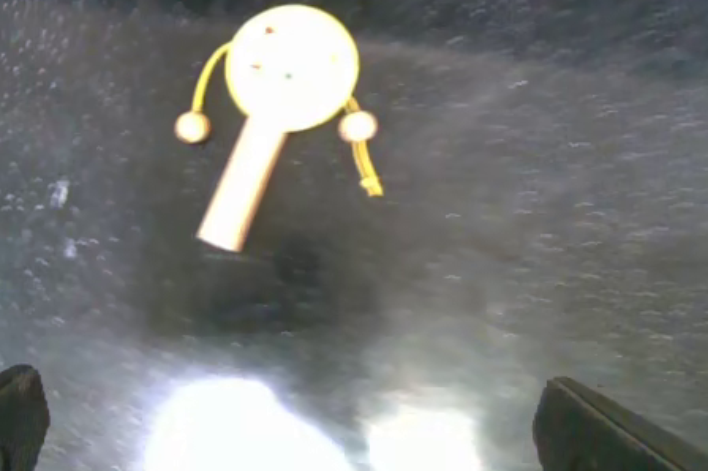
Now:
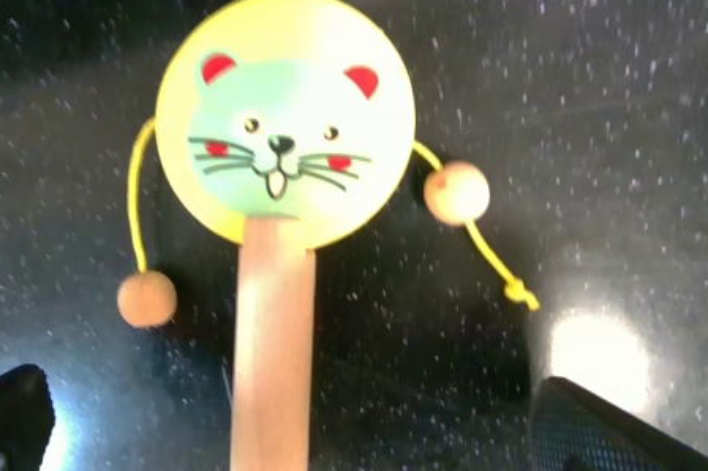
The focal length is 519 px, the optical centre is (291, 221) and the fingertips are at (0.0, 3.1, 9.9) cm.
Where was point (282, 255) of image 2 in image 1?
[269, 129]
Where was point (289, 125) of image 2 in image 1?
[292, 67]
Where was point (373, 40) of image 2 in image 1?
[345, 43]
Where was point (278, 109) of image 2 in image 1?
[290, 58]
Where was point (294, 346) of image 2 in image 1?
[260, 172]
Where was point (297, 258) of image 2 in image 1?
[277, 133]
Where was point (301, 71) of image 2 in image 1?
[309, 43]
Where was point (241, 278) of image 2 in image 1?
[242, 134]
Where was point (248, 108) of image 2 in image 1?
[276, 53]
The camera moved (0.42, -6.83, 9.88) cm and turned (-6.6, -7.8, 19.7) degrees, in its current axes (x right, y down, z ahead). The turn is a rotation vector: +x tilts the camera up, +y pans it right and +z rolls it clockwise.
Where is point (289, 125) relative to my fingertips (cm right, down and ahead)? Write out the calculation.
Match in image 1: (292, 67)
Lens distortion: small
Corrected for the turn = (292, 67) rotated by (6.6, 7.8, -19.7) degrees = (298, -3)
Disparity in y = -3 - 125 = -128 px
Pixels from centre = -3 - 221 = -224 px
Depth = (focal length × move down - pixels from centre × move ahead) / disparity = (519 × (-6.83) - (-224) × 9.88) / (-128) = (-3544.77 - (-2213.12)) / (-128) = -1331.65 / (-128) = 10.4 cm
Right of the camera = (x - centre x) × depth / focal length = (289 - 291) × 10.4 / 519 = 0.0 cm
Down from the camera = (y - centre y) × depth / focal length = (125 - 221) × 10.4 / 519 = -1.9 cm
Offset = (right, down, depth) - fingertips = (0.0, -1.9, 10.4) - (0.0, 3.1, 9.9) = (0.0, -5.0, 0.5) cm
Between the fingers? no
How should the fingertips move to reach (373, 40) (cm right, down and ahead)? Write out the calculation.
Match in image 1: (345, 43)
Lens distortion: small
Corrected for the turn = (345, 43) rotated by (6.6, 7.8, -19.7) degrees = (342, -50)
Disparity in y = -50 - 40 = -90 px
Pixels from centre = -50 - 221 = -271 px
Depth = (focal length × move down - pixels from centre × move ahead) / disparity = (519 × (-6.83) - (-271) × 9.88) / (-90) = (-3544.77 - (-2677.48)) / (-90) = -867.29 / (-90) = 9.6 cm
Right of the camera = (x - centre x) × depth / focal length = (373 - 291) × 9.6 / 519 = 1.5 cm
Down from the camera = (y - centre y) × depth / focal length = (40 - 221) × 9.6 / 519 = -3.3 cm
Offset = (right, down, depth) - fingertips = (1.5, -3.3, 9.6) - (0.0, 3.1, 9.9) = (1.5, -6.4, -0.3) cm
Between the fingers? no
